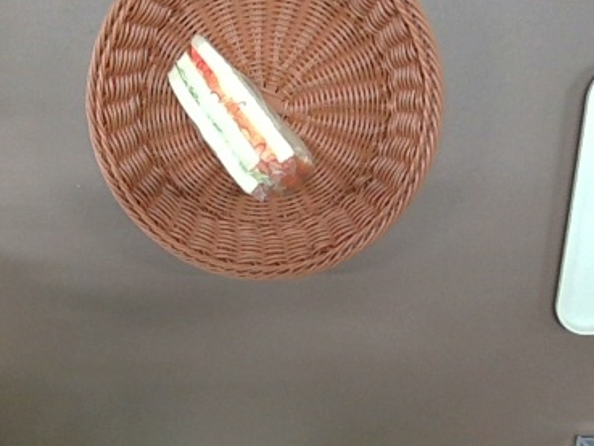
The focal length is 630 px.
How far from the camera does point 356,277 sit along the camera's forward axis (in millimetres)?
626

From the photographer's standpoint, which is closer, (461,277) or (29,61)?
(29,61)

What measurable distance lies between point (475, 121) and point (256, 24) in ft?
0.709

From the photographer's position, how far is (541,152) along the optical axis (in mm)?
599

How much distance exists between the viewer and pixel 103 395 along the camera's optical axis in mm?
650

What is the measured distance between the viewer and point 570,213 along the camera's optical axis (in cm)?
61.4

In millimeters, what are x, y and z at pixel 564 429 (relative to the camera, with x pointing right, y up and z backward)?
(291, -226, -685)

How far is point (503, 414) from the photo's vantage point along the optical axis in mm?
677

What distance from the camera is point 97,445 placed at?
667 millimetres

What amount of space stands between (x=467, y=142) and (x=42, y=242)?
0.418 metres

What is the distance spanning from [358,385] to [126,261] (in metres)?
0.275

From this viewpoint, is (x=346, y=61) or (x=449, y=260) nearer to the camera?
(x=346, y=61)

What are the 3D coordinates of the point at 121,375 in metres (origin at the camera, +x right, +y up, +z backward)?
(-0.187, -0.163, -0.645)

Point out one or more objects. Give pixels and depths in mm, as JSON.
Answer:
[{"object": "sandwich", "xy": [237, 116], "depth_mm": 479}, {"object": "basket", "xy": [379, 165], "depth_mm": 570}]

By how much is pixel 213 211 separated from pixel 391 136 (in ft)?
0.576

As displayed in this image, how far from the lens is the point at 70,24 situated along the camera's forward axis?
54.8cm

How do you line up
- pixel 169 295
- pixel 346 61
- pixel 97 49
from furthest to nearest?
pixel 169 295 → pixel 346 61 → pixel 97 49

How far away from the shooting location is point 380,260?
0.622 meters
